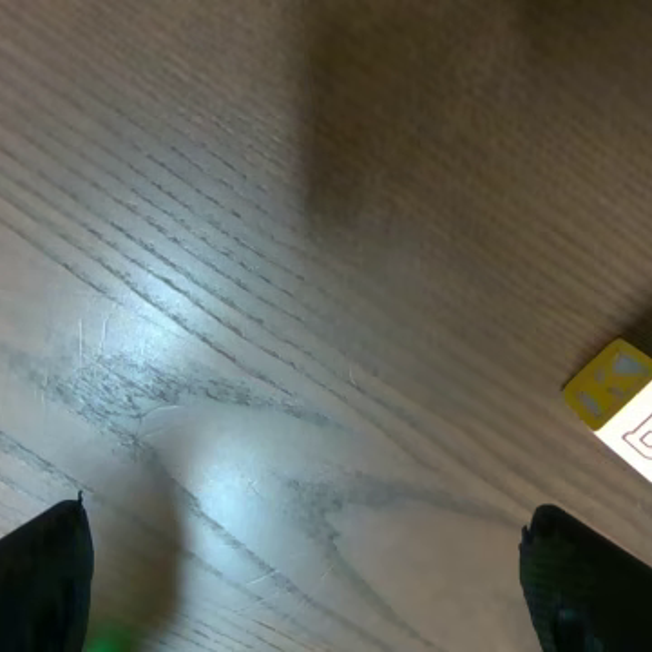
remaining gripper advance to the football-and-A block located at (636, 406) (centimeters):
8.4
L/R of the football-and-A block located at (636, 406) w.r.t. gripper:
right
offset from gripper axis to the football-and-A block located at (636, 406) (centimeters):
right: 10.4, down: 3.1
